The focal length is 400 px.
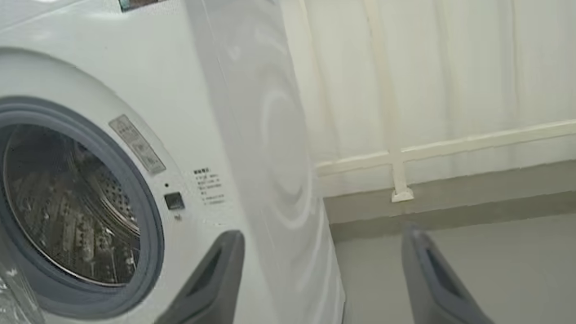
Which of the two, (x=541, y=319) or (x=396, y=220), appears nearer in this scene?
(x=541, y=319)

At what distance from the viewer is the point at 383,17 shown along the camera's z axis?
46.95 inches

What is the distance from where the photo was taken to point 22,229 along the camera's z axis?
2.203ft

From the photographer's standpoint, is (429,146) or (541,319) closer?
(541,319)

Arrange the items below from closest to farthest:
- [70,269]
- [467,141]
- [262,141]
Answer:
1. [262,141]
2. [70,269]
3. [467,141]

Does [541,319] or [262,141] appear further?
[541,319]

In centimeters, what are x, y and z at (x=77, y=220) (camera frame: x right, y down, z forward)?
(-35.4, 10.0, 69.5)

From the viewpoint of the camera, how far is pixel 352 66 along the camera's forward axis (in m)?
1.245

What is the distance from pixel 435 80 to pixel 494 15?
23.5cm

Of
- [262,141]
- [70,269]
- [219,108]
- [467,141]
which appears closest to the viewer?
[219,108]

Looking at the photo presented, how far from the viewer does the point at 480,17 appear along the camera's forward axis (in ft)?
3.710

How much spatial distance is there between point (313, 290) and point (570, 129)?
0.917m

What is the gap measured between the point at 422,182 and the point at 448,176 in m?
0.092

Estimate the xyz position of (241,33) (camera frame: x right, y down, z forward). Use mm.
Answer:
(-61, -168, 545)

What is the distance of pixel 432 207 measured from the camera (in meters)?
1.210

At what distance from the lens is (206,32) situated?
0.451m

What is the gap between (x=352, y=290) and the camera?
3.300ft

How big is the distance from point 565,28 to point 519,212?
1.739ft

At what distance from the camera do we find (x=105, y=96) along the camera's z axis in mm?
474

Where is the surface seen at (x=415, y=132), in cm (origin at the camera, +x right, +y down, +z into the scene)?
(40.4, -9.1, 127.0)

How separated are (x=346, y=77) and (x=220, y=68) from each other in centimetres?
84.9

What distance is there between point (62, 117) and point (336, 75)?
35.58 inches

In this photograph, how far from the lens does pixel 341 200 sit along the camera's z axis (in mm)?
1398
